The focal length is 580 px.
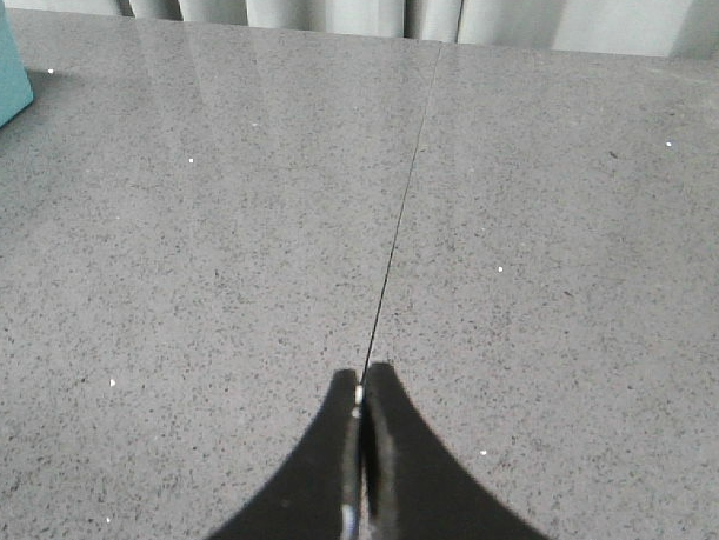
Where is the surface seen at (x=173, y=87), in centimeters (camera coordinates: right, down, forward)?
(-18.8, -18.5, 58.4)

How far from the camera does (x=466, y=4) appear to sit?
24.24 inches

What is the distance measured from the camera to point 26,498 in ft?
0.995

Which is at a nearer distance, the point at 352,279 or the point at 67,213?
the point at 352,279

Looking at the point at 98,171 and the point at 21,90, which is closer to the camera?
the point at 98,171

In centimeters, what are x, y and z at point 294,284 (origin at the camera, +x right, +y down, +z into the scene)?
(-4.5, 1.0, 40.1)

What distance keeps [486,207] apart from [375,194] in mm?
88

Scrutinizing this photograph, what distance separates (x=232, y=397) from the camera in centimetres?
34.2

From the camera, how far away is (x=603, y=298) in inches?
15.31

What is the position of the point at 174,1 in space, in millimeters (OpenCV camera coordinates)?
(-224, -326, 700)

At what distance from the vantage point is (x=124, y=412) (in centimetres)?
33.6

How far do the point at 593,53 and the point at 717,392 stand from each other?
41.3cm

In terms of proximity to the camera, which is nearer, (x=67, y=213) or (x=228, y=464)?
(x=228, y=464)

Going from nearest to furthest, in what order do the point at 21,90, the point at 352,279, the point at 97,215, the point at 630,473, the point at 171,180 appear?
the point at 630,473, the point at 352,279, the point at 97,215, the point at 171,180, the point at 21,90

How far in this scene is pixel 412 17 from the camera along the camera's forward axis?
64.9 centimetres

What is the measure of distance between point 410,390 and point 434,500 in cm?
27.7

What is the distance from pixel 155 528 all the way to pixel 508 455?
184 millimetres

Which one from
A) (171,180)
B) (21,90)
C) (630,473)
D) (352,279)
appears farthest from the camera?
(21,90)

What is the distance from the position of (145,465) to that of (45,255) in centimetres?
19.5

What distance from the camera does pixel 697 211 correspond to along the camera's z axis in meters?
0.446

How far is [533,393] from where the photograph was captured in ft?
1.117

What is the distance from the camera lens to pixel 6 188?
476 millimetres

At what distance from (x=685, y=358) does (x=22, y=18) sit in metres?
0.785
